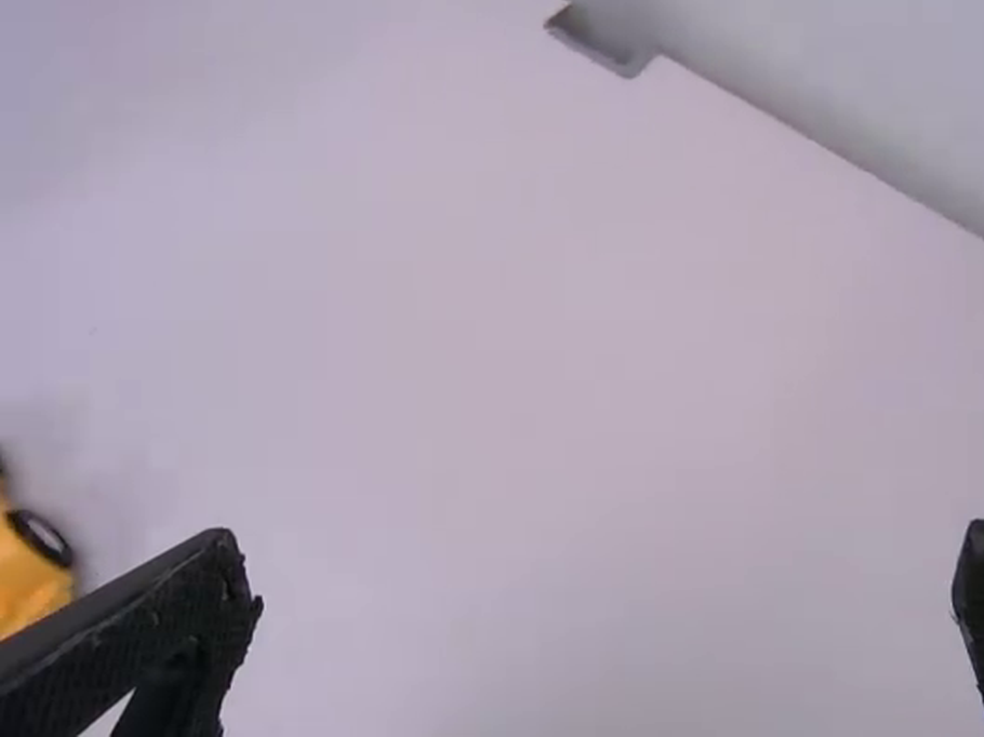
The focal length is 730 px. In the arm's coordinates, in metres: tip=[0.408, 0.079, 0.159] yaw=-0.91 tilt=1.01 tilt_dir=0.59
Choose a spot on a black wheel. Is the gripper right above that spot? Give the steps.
Black wheel: pixel (39, 533)
Going straight down, the gripper lands at: (543, 681)
Error right in the picture ≈ -0.183 m
Error up in the picture ≈ 0.046 m
Picture right, in the arm's axes = (cos(yaw), sin(yaw)) = (cos(-0.91), sin(-0.91)) = (0.614, -0.790)
Picture up, in the arm's axes = (-sin(yaw), cos(yaw)) = (0.790, 0.614)
Move = error right × picture right + error up × picture up = -0.183 × (0.614, -0.790) + 0.046 × (0.790, 0.614) = (-0.076, 0.173) m
New position = tip + move = (0.408, 0.079) + (-0.076, 0.173) = (0.332, 0.252) m
Distance to move = √((-0.076)² + 0.173²) = 0.189 m
Lined up (within 0.02 m)? 0.189 ≥ 0.02, so no
